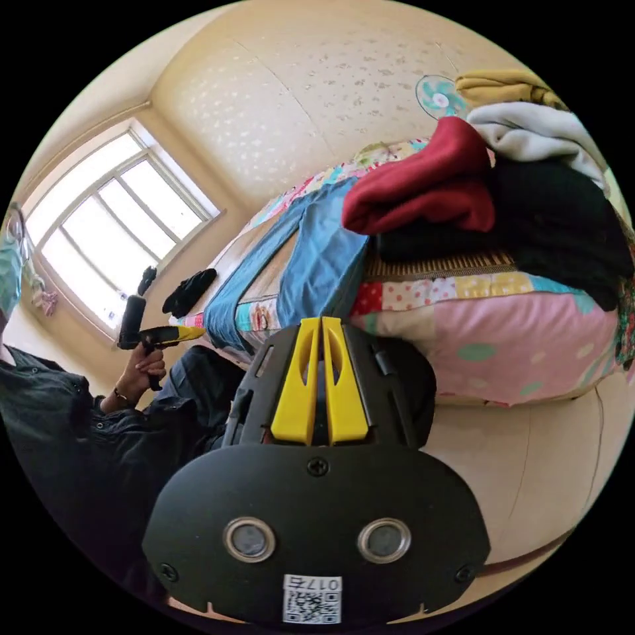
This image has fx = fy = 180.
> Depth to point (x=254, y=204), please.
Looks like 1.902 m.
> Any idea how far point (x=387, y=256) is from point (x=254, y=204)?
I'd say 2.275 m.
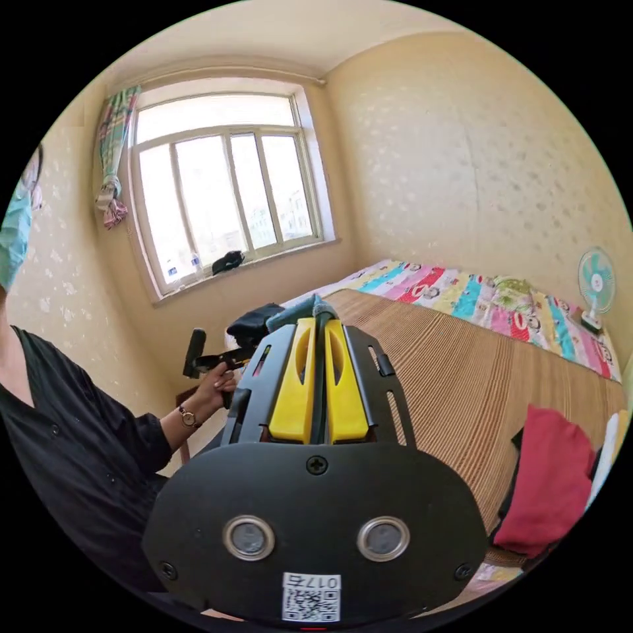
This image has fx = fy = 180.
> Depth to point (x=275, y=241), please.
Looks like 1.717 m.
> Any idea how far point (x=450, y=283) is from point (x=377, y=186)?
I'd say 1.194 m.
